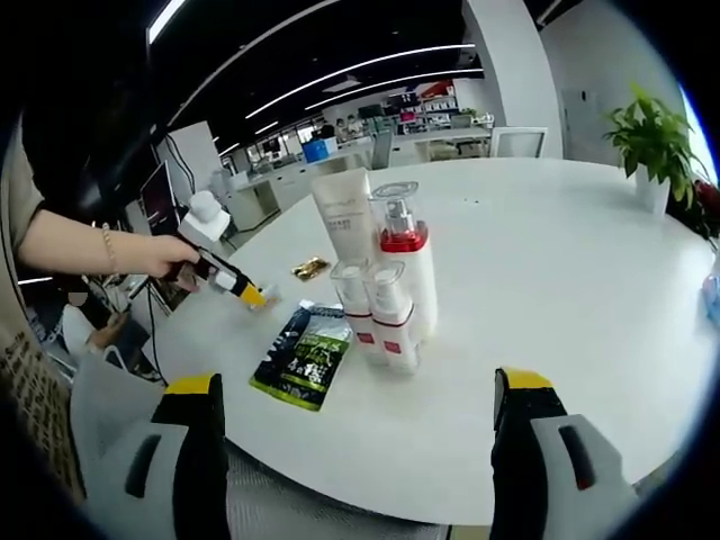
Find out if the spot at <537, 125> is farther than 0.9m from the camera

Yes

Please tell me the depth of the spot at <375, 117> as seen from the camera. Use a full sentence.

Seen from the camera, the spot at <375, 117> lies at a depth of 4.45m.

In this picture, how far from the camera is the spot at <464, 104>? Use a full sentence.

Looking through the camera, the spot at <464, 104> is about 4.07m away.

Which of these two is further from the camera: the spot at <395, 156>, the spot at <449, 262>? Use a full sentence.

For the spot at <395, 156> versus the spot at <449, 262>, the deeper object is the spot at <395, 156>.

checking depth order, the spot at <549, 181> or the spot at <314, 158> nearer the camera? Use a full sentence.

Comparing how far the spot at <549, 181> and the spot at <314, 158> are from the camera, the nearer is the spot at <549, 181>.

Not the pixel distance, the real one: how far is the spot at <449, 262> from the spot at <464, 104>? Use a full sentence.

The Euclidean distance from the spot at <449, 262> to the spot at <464, 104> measures 5.80m.

